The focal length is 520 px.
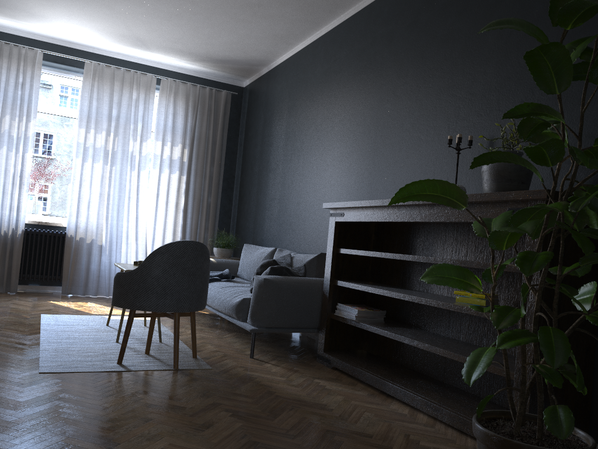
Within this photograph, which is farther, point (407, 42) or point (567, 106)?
point (407, 42)

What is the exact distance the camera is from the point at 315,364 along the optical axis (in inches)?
146

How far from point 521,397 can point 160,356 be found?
2.46 meters

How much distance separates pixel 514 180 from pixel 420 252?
106 centimetres

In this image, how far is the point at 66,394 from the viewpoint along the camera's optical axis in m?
2.58

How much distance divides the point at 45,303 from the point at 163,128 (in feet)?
8.30

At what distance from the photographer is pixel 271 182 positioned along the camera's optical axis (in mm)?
5995

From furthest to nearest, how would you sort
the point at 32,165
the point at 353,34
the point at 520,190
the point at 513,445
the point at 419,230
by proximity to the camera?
the point at 32,165 → the point at 353,34 → the point at 419,230 → the point at 520,190 → the point at 513,445

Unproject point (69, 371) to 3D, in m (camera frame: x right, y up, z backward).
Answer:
(-1.31, -0.79, -2.97)

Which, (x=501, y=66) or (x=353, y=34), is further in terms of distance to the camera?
(x=353, y=34)

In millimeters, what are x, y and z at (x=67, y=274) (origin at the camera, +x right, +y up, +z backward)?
(-2727, -491, -6099)

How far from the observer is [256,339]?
4458mm

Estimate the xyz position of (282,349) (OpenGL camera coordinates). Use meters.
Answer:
(-0.13, -0.93, -4.14)

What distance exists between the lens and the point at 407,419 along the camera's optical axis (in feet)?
8.78

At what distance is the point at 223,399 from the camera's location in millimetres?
2722

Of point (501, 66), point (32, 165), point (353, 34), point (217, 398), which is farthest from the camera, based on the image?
point (32, 165)

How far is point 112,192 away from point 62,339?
2859 mm

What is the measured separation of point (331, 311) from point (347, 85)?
6.82ft

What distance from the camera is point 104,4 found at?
504 cm

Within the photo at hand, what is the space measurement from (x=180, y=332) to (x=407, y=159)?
93.8 inches

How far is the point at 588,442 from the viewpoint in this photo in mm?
1700

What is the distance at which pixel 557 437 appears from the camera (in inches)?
62.3

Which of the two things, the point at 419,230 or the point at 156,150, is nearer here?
the point at 419,230
